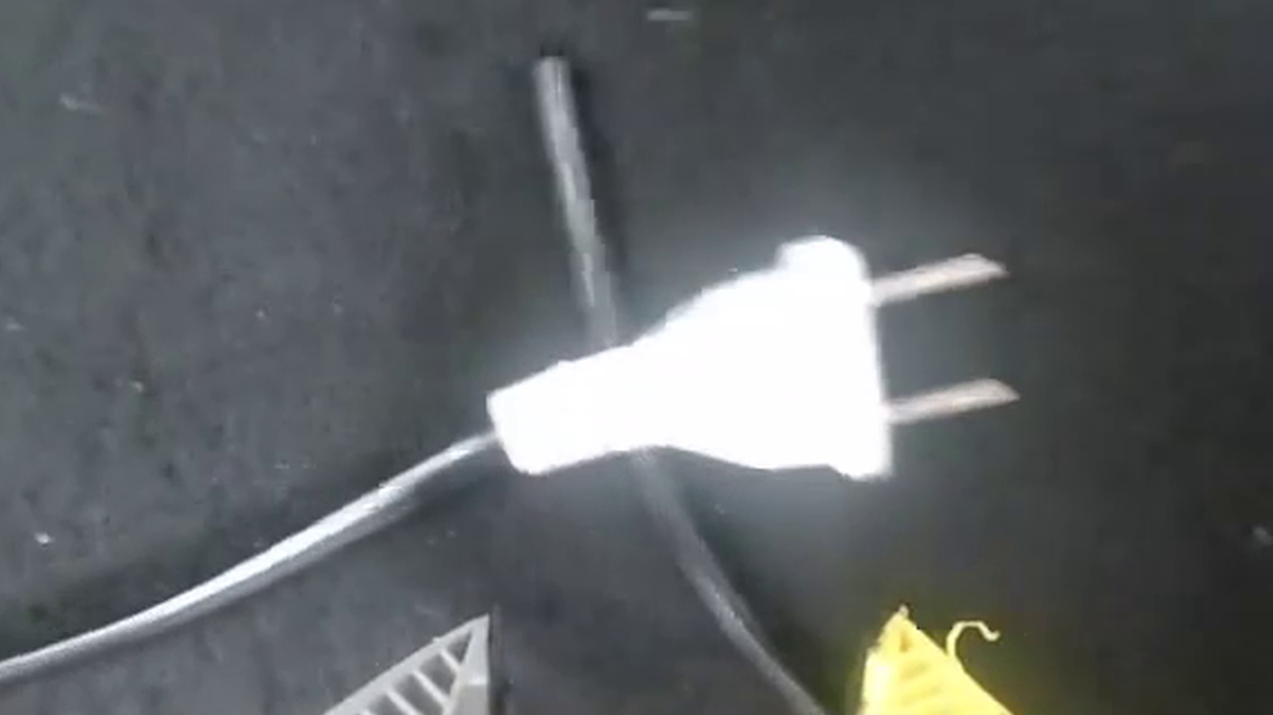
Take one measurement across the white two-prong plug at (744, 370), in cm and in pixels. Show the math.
Real size ≈ 2.3 cm
Edges: (743, 465), (746, 275)
Size in the image = √((746 - 743)² + (465 - 275)²) = 190 px
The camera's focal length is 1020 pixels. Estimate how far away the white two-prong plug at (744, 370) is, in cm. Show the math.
Depth = focal length · real size / size in the image = 1020 · 2.3 / 190 = 12.3 cm
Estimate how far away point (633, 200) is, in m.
0.121
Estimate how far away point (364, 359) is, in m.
0.126
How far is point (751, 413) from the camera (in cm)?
12.5
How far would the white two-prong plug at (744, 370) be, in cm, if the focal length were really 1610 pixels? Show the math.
Depth = focal length · real size / size in the image = 1610 · 2.3 / 190 = 19.5 cm
